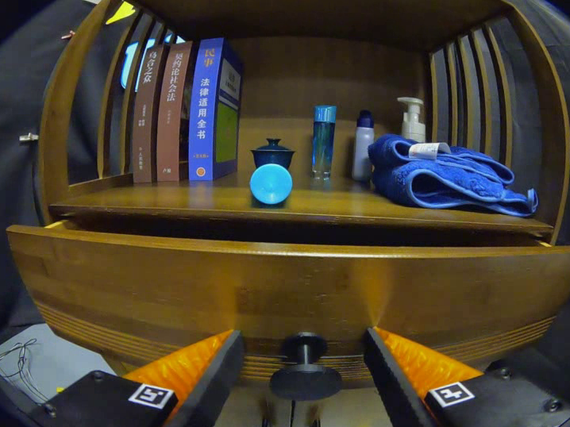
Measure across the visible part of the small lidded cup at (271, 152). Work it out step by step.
Real size ≈ 6.7 cm
Endpoints: (251, 152), (293, 154)
Size in pixels = √((293 - 251)² + (154 - 152)²) = 42 px
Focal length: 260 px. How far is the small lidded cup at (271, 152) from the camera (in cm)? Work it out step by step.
Depth = focal length · real size / size in pixels = 260 · 6.7 / 42 = 41.5 cm
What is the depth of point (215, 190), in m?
0.260
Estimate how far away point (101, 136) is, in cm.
23.2
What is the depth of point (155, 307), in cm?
12.8
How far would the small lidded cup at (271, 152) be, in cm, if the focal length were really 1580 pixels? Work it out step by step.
Depth = focal length · real size / size in pixels = 1580 · 6.7 / 42 = 252.0 cm
